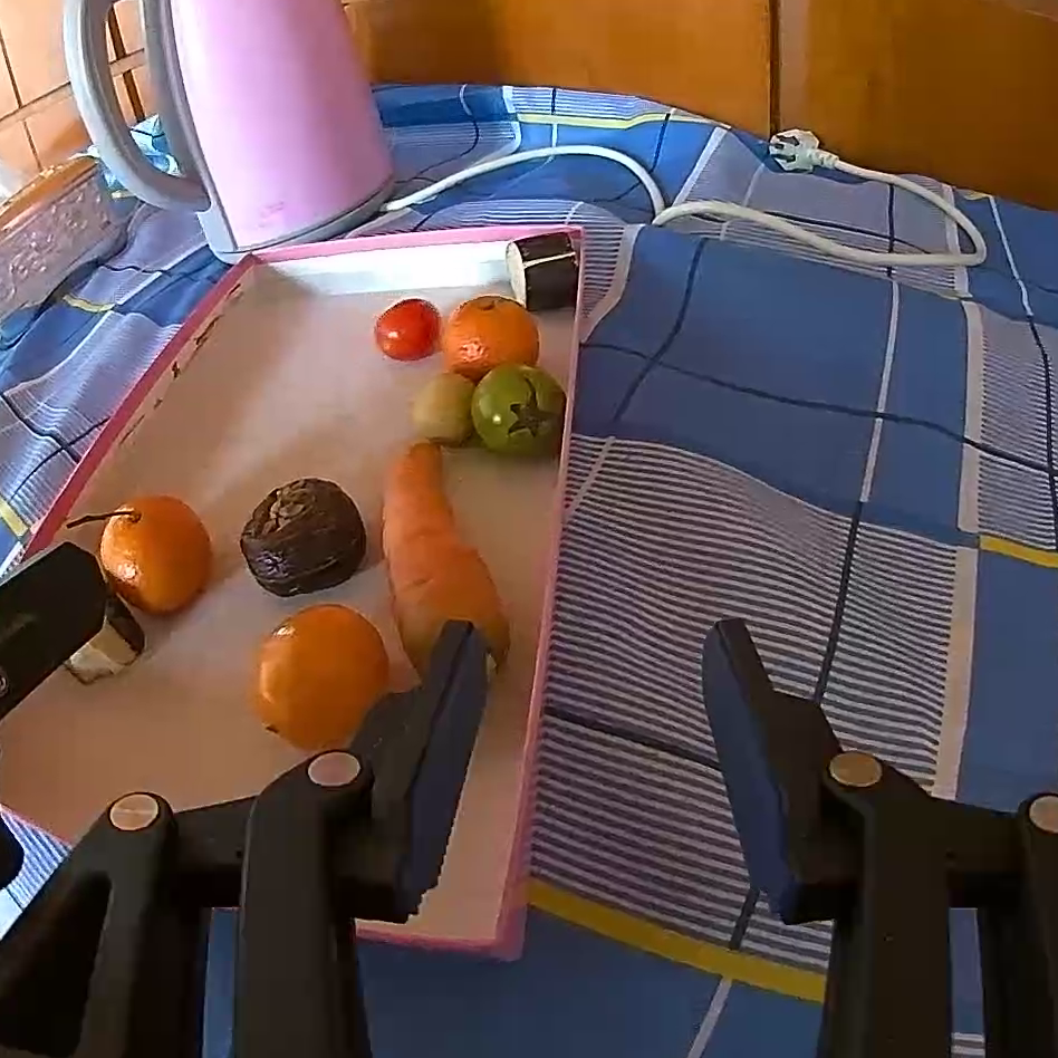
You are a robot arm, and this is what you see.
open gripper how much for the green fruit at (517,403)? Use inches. roughly 1.2 in
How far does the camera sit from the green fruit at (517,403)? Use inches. roughly 8.8 in
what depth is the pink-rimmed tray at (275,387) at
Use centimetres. roughly 28.2 cm
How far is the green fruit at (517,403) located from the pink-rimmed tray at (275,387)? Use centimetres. roughly 13.1 cm
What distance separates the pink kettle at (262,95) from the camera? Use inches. roughly 13.0 in
